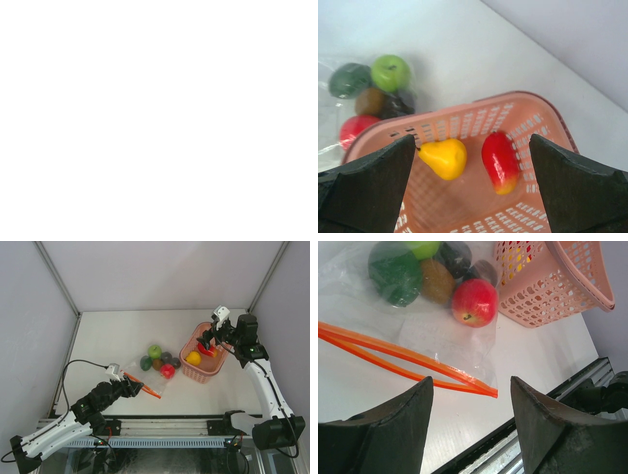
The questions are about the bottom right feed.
### Any idea how far the strip at (407, 354) is from the red apple at (474, 302), in mm?
136 millimetres.

### Please check if the red apple at (474, 302)'s width goes beyond 100 millimetres. Reply YES or NO.
NO.

### Tell me which of the basket at (536, 294) and the strip at (407, 354) is more distant from the lens.
The basket.

